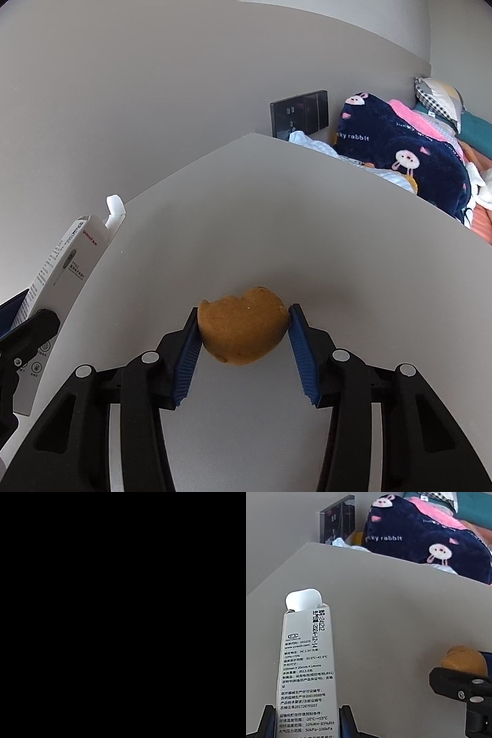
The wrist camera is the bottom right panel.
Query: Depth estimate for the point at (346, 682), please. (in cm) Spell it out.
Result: twenty centimetres
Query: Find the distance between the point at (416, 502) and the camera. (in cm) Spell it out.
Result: fifty-nine centimetres
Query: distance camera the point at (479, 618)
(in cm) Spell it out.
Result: thirty centimetres
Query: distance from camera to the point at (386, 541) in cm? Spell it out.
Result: fifty-five centimetres
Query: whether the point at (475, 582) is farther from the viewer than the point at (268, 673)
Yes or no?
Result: yes
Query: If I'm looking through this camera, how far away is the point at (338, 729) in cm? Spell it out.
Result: ten centimetres
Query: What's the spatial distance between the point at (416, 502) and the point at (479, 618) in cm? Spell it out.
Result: thirty-nine centimetres
